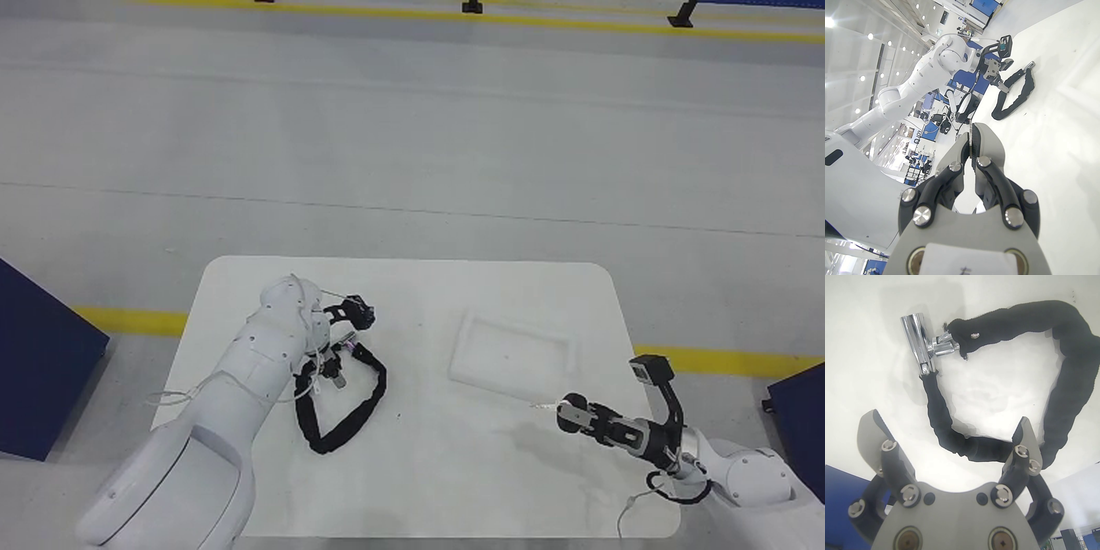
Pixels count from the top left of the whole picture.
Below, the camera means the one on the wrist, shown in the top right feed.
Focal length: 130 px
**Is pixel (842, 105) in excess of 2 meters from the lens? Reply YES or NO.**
YES

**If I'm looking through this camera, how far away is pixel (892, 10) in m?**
3.30 meters

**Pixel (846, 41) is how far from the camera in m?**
2.77 meters

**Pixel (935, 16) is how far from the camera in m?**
5.14 meters

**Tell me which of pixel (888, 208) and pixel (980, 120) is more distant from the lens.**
Pixel (980, 120)

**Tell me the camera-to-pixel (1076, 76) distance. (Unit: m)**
0.27 meters

